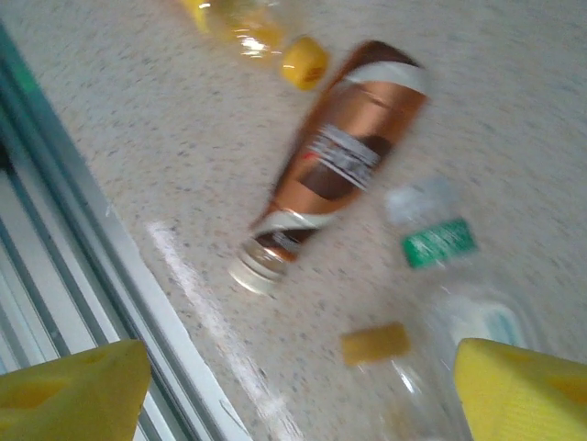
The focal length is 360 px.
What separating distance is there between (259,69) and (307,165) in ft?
0.379

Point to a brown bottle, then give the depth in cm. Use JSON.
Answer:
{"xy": [344, 156], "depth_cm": 19.9}

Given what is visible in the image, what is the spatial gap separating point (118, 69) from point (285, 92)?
143 millimetres

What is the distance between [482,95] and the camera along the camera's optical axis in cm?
24.7

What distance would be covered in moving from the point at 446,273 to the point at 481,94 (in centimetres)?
13.9

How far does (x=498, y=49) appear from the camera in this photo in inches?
9.85

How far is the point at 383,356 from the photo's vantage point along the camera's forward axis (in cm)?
19.4

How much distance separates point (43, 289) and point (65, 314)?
28 millimetres

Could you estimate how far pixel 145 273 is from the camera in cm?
26.3

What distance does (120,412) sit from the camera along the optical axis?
0.080 metres

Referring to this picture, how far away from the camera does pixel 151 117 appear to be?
0.923 feet

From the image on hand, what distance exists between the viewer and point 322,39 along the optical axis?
0.270 m

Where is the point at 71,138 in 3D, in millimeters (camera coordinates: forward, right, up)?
(289, -181, 70)

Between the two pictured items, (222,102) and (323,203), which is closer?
(323,203)

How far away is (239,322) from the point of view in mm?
249

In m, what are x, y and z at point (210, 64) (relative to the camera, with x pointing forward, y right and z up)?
(0.280, -0.066, 0.125)

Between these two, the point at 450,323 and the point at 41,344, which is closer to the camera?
the point at 450,323

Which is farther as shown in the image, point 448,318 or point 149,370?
point 448,318
